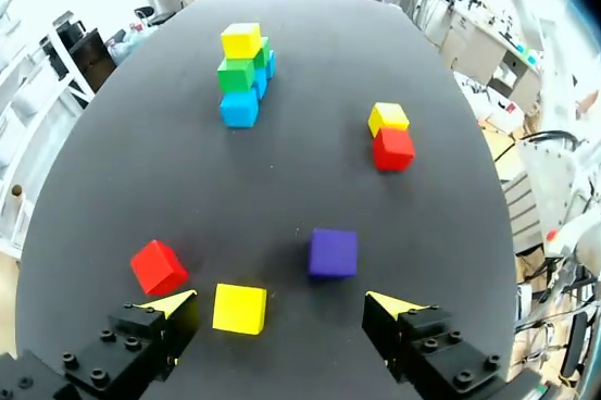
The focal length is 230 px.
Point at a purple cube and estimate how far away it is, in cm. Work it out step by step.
Pixel: (333, 247)
Endpoints: (332, 276), (334, 230)
Span in pixels = sqrt((334 - 332)^2 + (276 - 230)^2) = 46 px
Physical span: about 3.1 cm
Distance from the camera = focal length * physical span / span in pixels = 230 * 3.1 / 46 = 15.5 cm
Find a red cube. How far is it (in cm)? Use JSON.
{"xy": [393, 149], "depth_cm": 18.1}
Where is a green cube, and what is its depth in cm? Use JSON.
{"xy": [237, 73], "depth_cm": 18.6}
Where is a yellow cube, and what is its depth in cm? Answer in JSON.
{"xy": [239, 304], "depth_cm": 13.7}
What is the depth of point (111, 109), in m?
0.267
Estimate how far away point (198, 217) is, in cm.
19.3
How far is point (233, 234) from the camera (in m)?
0.187
